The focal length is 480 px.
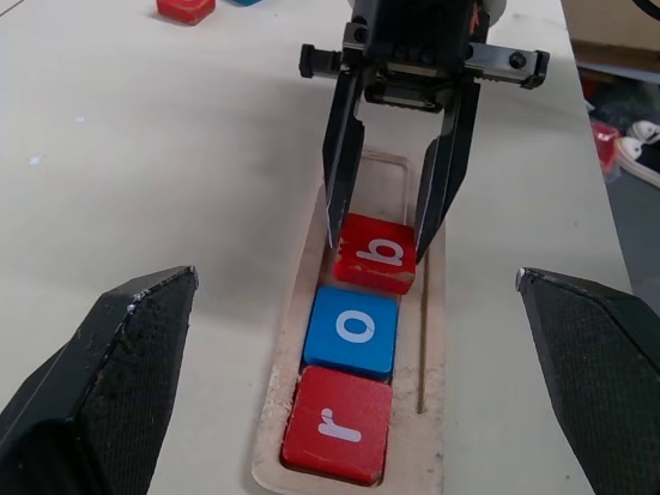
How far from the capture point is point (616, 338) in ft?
0.235

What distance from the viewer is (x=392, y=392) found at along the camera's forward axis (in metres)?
0.156

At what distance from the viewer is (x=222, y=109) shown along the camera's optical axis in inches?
10.18

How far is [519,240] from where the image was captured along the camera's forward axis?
0.221 metres

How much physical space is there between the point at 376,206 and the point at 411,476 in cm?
11.6

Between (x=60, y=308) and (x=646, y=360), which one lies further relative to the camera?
(x=60, y=308)

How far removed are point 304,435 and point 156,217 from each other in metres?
0.115

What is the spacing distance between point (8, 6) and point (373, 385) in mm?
343

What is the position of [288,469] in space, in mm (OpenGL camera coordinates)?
(-13, -68, -142)

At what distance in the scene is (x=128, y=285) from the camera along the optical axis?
0.081 meters

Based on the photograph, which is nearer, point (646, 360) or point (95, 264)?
point (646, 360)

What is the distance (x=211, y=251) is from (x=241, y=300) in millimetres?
28

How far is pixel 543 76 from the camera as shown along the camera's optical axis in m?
0.170

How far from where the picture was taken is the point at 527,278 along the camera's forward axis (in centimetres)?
10.1

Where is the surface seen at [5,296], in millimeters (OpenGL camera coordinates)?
(-121, -18, -170)

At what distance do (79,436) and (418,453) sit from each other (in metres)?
0.119

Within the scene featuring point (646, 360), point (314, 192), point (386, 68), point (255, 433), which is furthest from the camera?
point (314, 192)

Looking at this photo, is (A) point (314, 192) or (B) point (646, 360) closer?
(B) point (646, 360)

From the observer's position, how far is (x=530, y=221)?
23.1 cm

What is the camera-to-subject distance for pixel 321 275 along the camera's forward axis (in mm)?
190

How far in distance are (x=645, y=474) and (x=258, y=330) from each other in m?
0.130

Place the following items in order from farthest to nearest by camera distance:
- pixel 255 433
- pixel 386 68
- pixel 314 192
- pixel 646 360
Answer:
pixel 314 192 > pixel 386 68 > pixel 255 433 > pixel 646 360

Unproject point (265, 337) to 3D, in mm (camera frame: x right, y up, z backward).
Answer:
(-24, -33, -173)
